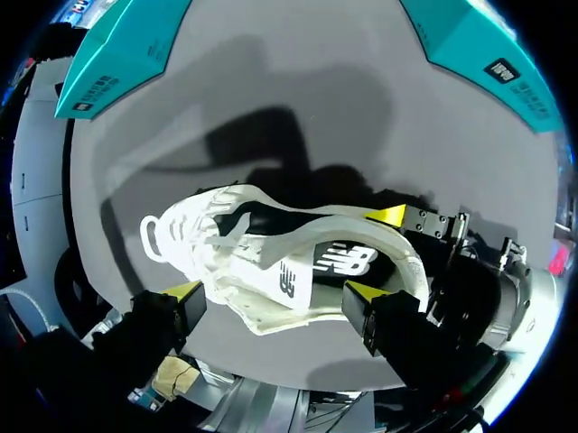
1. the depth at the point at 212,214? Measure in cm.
17.9
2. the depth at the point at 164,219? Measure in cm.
19.6
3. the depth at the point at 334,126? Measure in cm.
18.6
